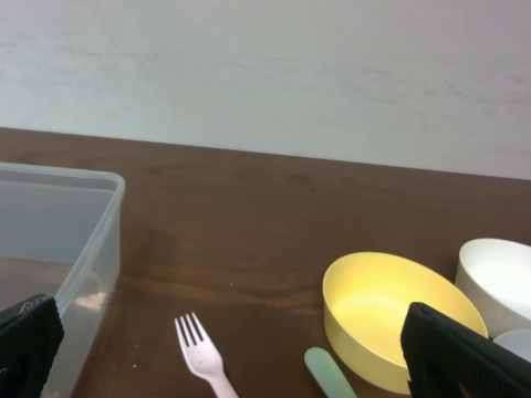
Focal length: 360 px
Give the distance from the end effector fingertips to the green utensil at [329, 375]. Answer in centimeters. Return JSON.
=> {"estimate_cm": 21.2}
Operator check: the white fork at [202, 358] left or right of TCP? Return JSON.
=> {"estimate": "left"}
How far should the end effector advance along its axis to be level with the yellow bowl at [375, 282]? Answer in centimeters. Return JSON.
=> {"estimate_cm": 19.9}
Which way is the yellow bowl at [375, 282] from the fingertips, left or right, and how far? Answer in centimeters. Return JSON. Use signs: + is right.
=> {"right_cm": 13.8}
